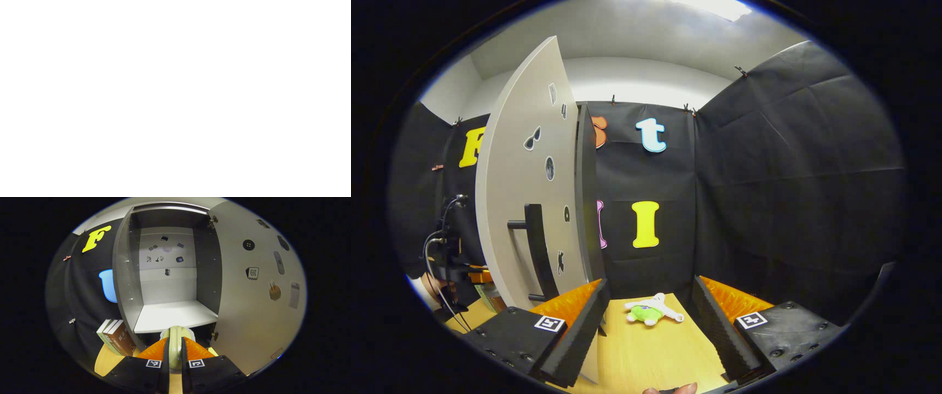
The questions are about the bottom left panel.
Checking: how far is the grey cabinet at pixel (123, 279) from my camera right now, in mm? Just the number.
248
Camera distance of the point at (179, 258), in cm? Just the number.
51.1
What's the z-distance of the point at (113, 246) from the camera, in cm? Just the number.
16.9
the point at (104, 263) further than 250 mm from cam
Yes
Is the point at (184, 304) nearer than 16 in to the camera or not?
No
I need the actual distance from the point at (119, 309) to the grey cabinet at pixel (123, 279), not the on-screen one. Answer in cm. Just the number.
11.1
